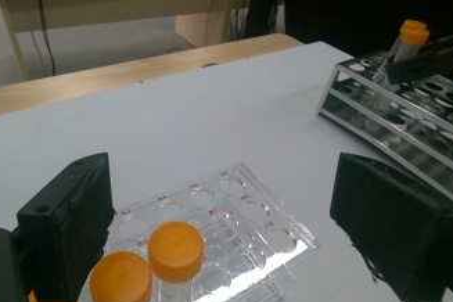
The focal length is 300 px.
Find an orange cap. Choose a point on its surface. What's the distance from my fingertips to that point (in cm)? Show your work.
Where the fingertips would meet: pixel (217, 171), depth ≈ 11.2 cm
Orange cap: pixel (175, 243), depth ≈ 11.1 cm
Forward = object depth - fingertip depth = 11.1 - 11.2 = -0.1 cm
Right of the fingertips ≈ -1.6 cm
Down from the fingertips ≈ 2.6 cm
Total distance = √(forward² + right² + down²) = √((-0.1)² + (-1.6)² + 2.6²) = 3.1 cm
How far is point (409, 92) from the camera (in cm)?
32.2
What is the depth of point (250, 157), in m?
0.332
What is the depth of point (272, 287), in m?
0.220
